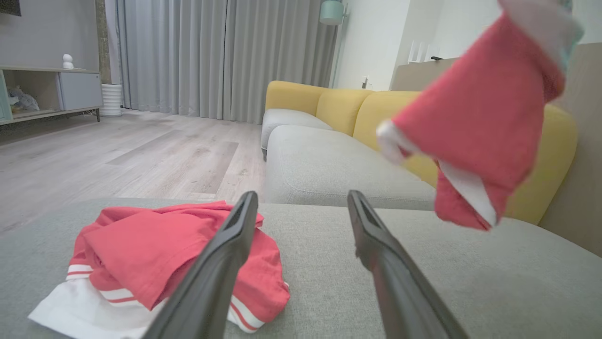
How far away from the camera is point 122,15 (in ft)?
9.310

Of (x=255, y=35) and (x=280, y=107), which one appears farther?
(x=255, y=35)

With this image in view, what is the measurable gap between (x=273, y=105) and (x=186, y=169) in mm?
1616

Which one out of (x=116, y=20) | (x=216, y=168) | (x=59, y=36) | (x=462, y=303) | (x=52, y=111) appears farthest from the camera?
(x=116, y=20)

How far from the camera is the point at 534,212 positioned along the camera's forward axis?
713 millimetres

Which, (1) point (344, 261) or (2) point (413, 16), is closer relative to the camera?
(1) point (344, 261)

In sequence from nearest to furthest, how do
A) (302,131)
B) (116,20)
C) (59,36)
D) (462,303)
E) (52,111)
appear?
(462,303) < (302,131) < (52,111) < (59,36) < (116,20)

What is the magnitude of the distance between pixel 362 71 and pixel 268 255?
8.269 ft

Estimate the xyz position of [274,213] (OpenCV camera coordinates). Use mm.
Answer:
(-47, 59, 408)

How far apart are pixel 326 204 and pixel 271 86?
2.466 m

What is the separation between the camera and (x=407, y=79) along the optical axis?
1623mm

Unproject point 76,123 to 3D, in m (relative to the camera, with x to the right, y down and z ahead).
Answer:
(-2.198, -0.558, 2.147)

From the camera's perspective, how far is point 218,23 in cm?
305.5

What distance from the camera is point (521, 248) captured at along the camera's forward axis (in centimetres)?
39.9

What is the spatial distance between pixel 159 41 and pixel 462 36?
3479 millimetres

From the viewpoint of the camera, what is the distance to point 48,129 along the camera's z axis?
5.951 ft

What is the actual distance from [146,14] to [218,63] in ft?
3.476

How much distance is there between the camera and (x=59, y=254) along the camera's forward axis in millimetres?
255

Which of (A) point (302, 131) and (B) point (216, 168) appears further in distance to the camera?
(B) point (216, 168)

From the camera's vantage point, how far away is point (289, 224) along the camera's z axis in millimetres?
370

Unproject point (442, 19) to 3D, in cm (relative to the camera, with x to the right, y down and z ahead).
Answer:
(106.2, -120.3, 165.8)

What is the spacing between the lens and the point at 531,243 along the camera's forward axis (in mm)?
428

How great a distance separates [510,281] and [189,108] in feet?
12.580
